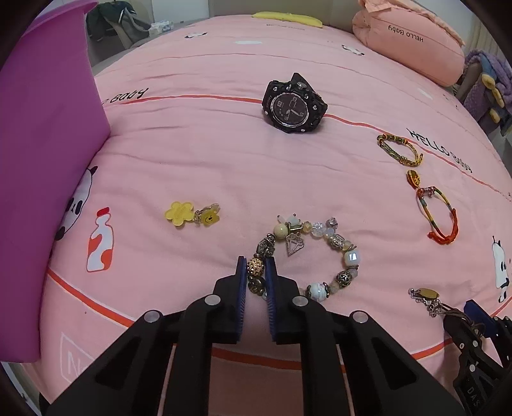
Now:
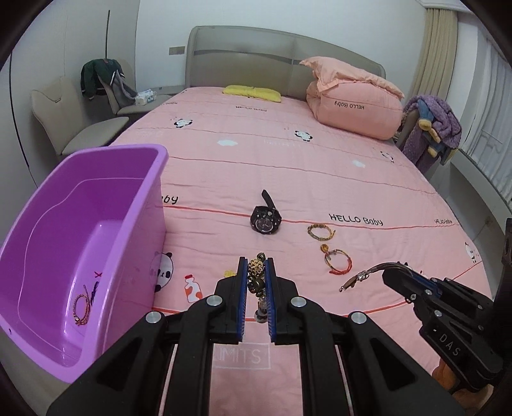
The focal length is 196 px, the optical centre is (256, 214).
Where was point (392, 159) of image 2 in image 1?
[456, 107]
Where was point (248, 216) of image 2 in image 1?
[260, 100]
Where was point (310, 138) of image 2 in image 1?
[362, 54]
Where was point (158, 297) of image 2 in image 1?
[56, 252]
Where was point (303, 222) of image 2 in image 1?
[368, 126]
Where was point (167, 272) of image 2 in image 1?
[79, 203]
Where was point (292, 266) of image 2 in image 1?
[352, 208]
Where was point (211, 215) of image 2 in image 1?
[190, 102]
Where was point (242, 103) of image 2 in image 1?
[275, 23]
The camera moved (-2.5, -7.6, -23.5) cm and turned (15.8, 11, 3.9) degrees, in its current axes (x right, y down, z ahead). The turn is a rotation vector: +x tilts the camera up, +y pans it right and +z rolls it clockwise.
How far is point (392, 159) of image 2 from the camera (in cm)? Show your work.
In image 1: (456, 107)
Lens distortion: too large to triangulate
Depth by eye: about 97.0 cm
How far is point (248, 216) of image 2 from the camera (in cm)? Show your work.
In image 1: (260, 100)
Lens distortion: too large to triangulate
Depth by eye: about 46.6 cm
